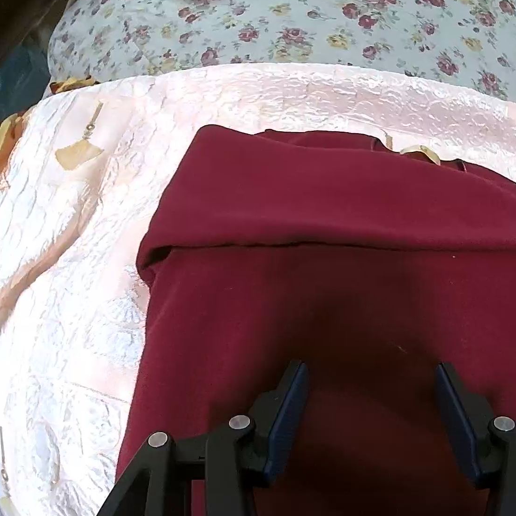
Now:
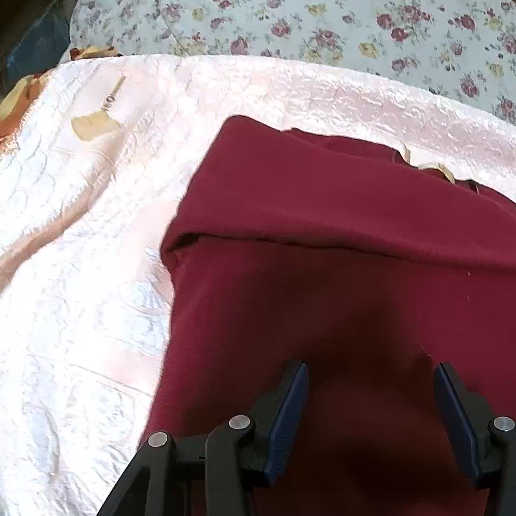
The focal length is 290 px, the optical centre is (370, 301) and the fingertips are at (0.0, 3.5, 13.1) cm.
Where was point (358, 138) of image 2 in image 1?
[335, 130]
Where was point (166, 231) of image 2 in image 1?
[139, 248]
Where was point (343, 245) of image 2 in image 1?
[314, 241]
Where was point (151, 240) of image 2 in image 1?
[131, 257]
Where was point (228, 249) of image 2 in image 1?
[199, 258]
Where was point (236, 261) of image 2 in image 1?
[208, 269]
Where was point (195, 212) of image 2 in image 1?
[165, 226]
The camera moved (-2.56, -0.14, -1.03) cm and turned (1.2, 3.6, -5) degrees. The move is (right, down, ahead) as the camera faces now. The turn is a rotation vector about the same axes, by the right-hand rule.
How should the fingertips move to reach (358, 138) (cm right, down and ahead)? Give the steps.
Match in image 1: (335, 130)
Lens distortion: too large to triangulate
Estimated depth ≈ 28.7 cm
Right of the camera ≈ -1.3 cm
Down from the camera ≈ -18.1 cm
Offset = (right, down, depth) - fingertips = (-1.3, -18.1, 28.7) - (0.0, 3.5, 13.1) = (-1.3, -21.6, 15.6) cm
Is that point where the fingertips would close? no
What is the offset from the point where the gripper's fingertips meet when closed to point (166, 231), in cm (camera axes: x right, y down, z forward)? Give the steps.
Match in image 1: (139, 248)
Lens distortion: too large to triangulate
Estimated depth ≈ 13.6 cm
Right of the camera ≈ -12.0 cm
Down from the camera ≈ -4.1 cm
Offset = (right, down, depth) - fingertips = (-12.0, -4.1, 13.6) - (0.0, 3.5, 13.1) = (-12.0, -7.6, 0.5) cm
Is that point where the fingertips would close? no
